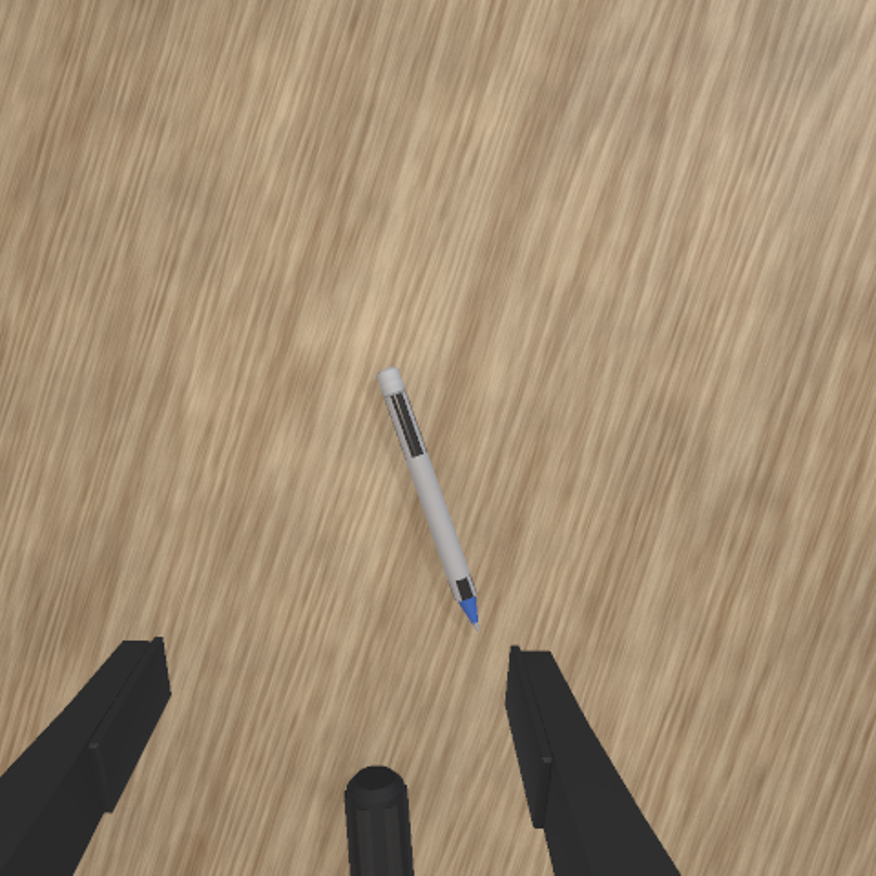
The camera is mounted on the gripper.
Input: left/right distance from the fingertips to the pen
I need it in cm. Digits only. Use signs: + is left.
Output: -2.3
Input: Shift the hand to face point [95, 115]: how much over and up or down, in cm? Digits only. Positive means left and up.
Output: (11.5, 12.1)
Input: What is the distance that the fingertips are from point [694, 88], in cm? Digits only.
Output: 24.0
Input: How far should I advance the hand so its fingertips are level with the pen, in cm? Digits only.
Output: 11.2
